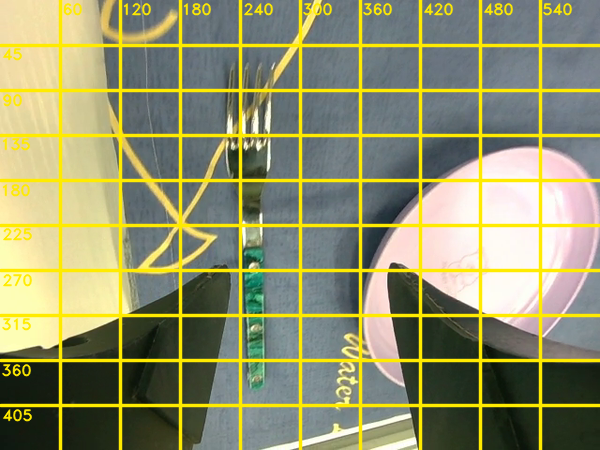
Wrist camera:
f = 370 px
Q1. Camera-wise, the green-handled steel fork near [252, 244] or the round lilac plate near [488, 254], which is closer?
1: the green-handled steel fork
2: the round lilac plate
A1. 1: the green-handled steel fork

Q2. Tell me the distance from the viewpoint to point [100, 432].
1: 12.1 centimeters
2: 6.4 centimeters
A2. 2: 6.4 centimeters

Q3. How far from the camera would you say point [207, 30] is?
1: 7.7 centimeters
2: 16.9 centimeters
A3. 2: 16.9 centimeters

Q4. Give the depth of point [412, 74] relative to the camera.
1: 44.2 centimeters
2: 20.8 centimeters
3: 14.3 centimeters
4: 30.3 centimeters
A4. 2: 20.8 centimeters

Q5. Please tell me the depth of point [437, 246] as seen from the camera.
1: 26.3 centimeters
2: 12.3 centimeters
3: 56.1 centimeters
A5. 1: 26.3 centimeters

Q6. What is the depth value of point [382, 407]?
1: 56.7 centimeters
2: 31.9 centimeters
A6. 2: 31.9 centimeters

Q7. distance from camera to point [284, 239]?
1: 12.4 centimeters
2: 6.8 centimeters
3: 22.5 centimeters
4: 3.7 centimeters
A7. 3: 22.5 centimeters

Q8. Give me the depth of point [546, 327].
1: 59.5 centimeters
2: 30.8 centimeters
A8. 2: 30.8 centimeters

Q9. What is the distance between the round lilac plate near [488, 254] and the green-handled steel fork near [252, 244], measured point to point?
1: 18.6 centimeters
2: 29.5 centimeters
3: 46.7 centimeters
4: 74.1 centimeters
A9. 1: 18.6 centimeters

